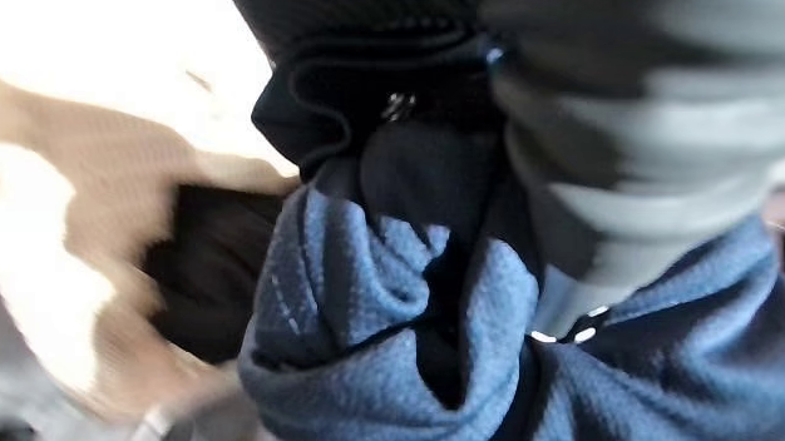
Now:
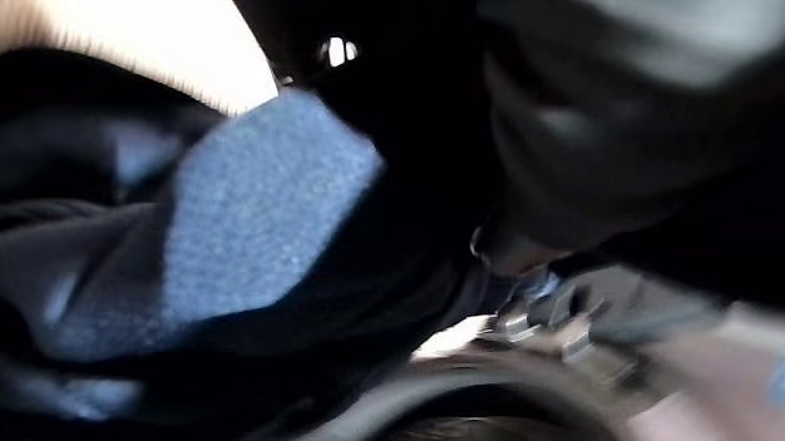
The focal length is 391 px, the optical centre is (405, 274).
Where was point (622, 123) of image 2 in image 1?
on the gripper
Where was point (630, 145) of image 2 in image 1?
on the gripper
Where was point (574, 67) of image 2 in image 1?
on the gripper
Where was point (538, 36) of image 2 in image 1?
on the gripper
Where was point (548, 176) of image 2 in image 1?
on the gripper
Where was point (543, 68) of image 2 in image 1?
on the gripper
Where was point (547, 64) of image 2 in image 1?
on the gripper
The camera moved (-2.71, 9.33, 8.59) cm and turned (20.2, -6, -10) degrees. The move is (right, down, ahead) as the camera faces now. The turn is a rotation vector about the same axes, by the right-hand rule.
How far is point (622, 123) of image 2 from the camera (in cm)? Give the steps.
Match in image 1: it moves with the camera, so can't triangulate
Depth by eye ≈ 6.1 cm
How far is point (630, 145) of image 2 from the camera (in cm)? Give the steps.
Match in image 1: it moves with the camera, so can't triangulate
Depth by eye ≈ 6.4 cm
